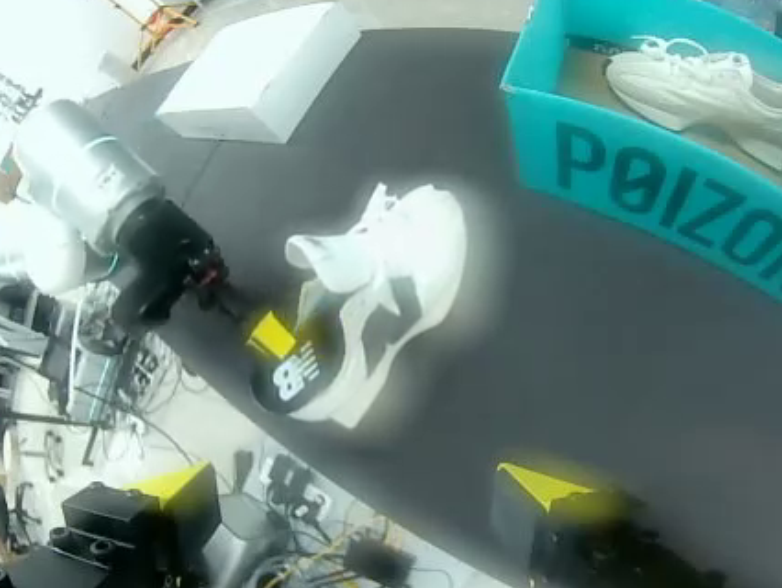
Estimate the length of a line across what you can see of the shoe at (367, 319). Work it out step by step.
Physical size ≈ 25.1 cm
Opposite edges: (357, 422), (382, 185)
Size in pixels = √((382 − 357)² + (422 − 185)²) = 238 px
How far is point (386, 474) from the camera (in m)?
0.403
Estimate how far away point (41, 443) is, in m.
2.396
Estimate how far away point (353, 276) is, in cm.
33.4
